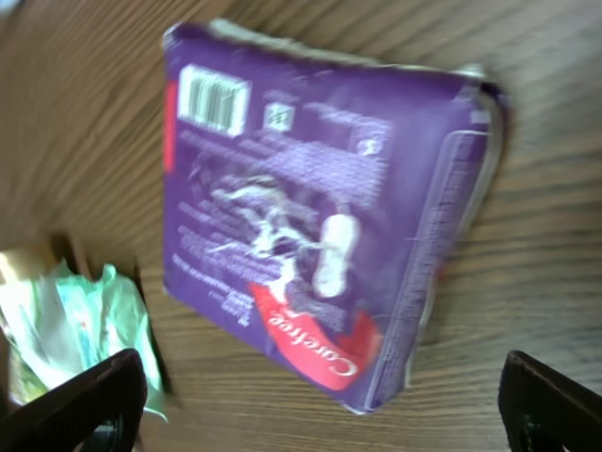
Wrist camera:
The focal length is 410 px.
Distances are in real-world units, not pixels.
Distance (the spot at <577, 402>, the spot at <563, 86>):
11.6 centimeters
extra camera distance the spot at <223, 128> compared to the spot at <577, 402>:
8.5 centimeters
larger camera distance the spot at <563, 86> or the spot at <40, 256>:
the spot at <40, 256>
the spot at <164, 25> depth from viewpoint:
23.2 centimeters
